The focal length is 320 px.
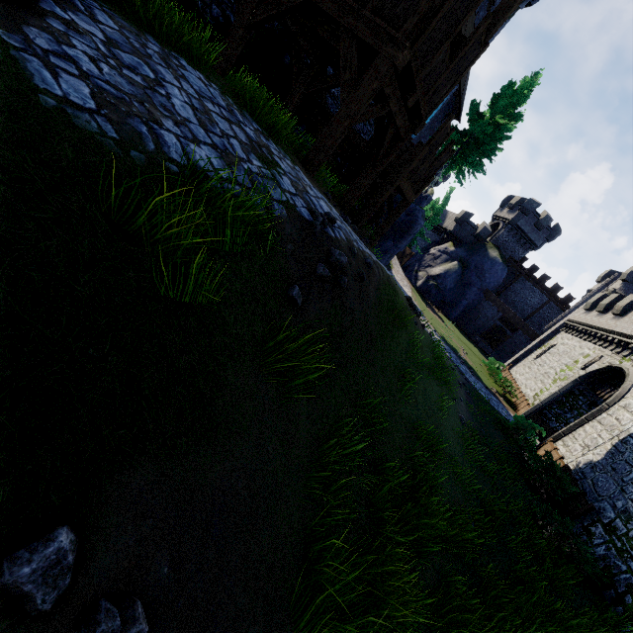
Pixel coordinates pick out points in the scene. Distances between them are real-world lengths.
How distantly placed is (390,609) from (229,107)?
664cm

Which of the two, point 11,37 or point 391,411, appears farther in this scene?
point 391,411

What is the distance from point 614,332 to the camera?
851 inches

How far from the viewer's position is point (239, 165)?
147 inches

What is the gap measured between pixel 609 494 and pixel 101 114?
724 inches

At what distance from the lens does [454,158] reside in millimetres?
26672

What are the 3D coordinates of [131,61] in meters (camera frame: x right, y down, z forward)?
(-1.88, -2.58, 3.21)

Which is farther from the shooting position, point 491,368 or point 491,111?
point 491,368

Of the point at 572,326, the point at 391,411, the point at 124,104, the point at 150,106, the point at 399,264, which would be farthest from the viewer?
the point at 399,264

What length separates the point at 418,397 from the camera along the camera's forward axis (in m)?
7.75

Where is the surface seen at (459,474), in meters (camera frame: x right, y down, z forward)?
(3.54, 3.91, 7.85)

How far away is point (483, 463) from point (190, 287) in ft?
39.1

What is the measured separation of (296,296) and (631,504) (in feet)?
50.7

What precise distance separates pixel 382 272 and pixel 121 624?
6.16m

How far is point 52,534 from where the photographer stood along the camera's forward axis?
123 cm

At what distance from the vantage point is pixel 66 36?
260cm

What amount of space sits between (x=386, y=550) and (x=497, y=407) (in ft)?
64.7

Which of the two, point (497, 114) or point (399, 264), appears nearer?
point (497, 114)

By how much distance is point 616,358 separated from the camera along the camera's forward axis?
64.9 ft

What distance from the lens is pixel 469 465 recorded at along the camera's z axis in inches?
341

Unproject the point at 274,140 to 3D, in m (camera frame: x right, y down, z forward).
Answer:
(-0.75, -3.13, 5.64)

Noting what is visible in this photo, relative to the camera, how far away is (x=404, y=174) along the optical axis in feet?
35.5

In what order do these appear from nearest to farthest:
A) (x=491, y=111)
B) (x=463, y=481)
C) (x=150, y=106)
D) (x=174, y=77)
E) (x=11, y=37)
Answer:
(x=11, y=37), (x=150, y=106), (x=174, y=77), (x=463, y=481), (x=491, y=111)
